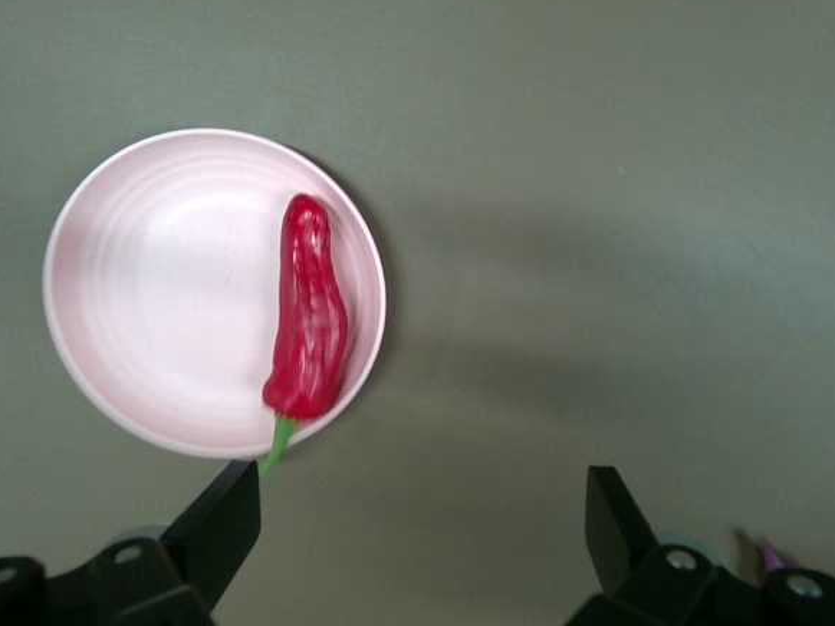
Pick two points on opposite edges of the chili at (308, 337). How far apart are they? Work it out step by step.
Real size ≈ 4.1 cm
Edges: (276, 333), (346, 342)
Size in the image = √((346 - 276)² + (342 - 333)²) = 71 px
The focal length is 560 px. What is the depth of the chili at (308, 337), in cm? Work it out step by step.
Depth = focal length × real size / size in the image = 560 × 4.1 / 71 = 32.3 cm
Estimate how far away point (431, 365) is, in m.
0.373
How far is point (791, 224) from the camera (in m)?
0.373
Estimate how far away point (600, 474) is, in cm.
14.2
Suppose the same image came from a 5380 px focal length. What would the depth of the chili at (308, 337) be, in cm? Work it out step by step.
Depth = focal length × real size / size in the image = 5380 × 4.1 / 71 = 310.7 cm
